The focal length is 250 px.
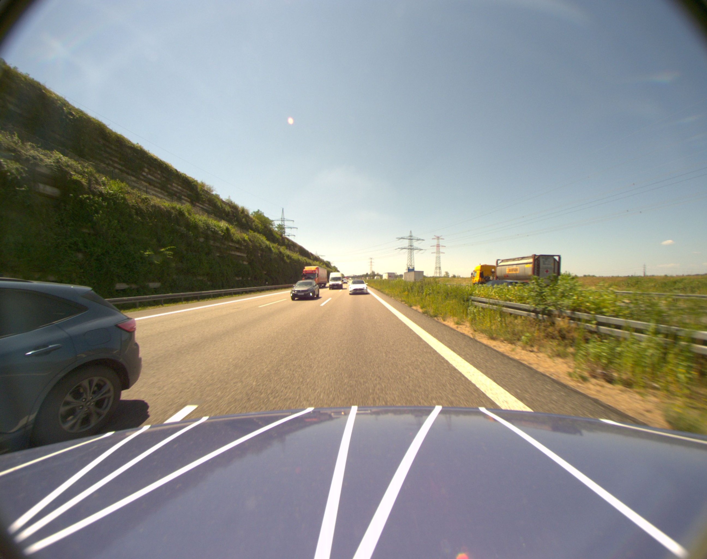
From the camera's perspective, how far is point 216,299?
74.5 ft

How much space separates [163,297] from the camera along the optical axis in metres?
17.0

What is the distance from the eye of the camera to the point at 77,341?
8.30ft

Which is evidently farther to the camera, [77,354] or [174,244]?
[174,244]

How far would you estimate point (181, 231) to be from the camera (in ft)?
79.5

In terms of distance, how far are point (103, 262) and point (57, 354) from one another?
19406 mm

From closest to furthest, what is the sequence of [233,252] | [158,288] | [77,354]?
[77,354]
[158,288]
[233,252]

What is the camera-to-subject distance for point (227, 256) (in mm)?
32537

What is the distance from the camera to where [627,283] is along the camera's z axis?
24309 millimetres

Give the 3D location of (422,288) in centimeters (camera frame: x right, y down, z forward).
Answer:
(425, 38, 1551)

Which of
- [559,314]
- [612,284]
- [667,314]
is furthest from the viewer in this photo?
[612,284]

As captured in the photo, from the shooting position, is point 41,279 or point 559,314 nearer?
point 559,314

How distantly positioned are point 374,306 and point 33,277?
1741cm

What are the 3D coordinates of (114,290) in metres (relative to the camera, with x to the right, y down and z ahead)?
(-16.10, 0.51, 16.60)

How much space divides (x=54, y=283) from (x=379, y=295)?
21.5 m

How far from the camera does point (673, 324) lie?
348 cm

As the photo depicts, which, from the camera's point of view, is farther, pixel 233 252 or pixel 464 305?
pixel 233 252

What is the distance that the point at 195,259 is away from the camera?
2541 cm

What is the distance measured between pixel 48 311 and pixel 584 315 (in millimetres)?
7957

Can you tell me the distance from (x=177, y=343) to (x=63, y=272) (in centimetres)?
1308

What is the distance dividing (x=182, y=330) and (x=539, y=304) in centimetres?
1091

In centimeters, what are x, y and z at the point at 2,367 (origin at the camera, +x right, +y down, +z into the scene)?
(-276, 67, 194)

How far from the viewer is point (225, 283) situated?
101ft
